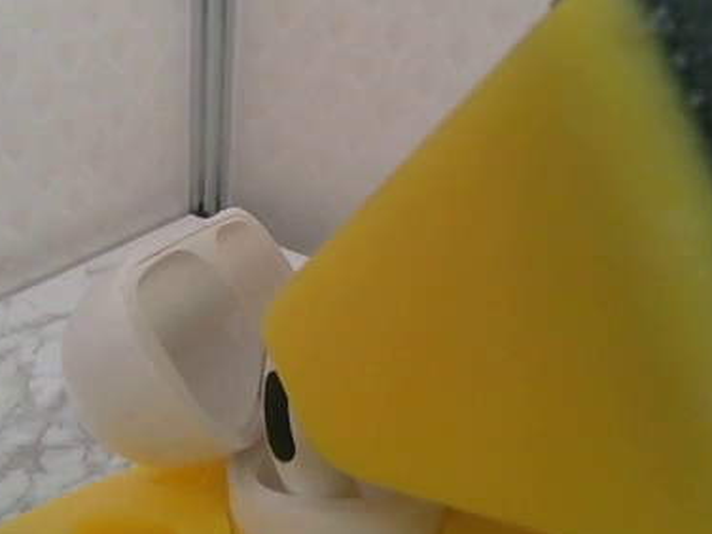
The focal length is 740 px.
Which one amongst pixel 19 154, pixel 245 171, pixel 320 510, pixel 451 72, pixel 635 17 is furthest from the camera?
pixel 245 171

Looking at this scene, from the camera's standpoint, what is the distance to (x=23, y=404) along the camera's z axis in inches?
20.51

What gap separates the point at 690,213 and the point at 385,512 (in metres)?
0.04

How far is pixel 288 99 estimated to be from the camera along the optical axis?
0.80 metres

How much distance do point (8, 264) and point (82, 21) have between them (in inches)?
9.15

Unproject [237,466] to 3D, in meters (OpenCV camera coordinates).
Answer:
(-0.011, 0.019, 0.068)

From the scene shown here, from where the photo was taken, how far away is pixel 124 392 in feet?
0.21

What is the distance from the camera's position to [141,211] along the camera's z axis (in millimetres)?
816

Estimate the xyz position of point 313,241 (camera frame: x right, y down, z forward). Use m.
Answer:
(-0.050, -0.030, 0.855)

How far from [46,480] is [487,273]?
486 mm

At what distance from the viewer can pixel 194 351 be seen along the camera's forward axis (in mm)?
71

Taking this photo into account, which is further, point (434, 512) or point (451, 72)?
point (451, 72)

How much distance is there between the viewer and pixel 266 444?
0.07 meters

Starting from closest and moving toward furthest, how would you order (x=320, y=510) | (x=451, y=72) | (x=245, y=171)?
(x=320, y=510)
(x=451, y=72)
(x=245, y=171)

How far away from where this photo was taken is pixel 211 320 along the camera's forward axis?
0.251 feet

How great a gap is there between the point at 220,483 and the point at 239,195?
831 mm

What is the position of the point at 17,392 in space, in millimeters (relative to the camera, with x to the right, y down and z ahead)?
(-247, 92, 531)

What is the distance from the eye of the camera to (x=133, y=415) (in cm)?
6.4

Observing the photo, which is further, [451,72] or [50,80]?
[451,72]

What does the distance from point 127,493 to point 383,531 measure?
0.03 metres

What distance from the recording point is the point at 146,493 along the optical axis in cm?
7.1

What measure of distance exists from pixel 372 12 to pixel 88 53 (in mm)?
274
